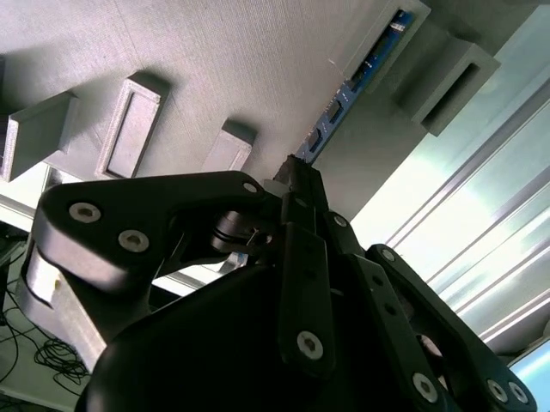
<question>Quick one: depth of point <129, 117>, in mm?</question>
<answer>160 mm</answer>
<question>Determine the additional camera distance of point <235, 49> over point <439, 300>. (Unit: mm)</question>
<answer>46 mm</answer>
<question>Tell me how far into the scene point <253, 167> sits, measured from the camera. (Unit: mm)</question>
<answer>182 mm</answer>
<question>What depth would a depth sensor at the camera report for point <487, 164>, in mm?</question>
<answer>182 mm</answer>
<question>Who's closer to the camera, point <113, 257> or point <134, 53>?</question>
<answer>point <113, 257></answer>
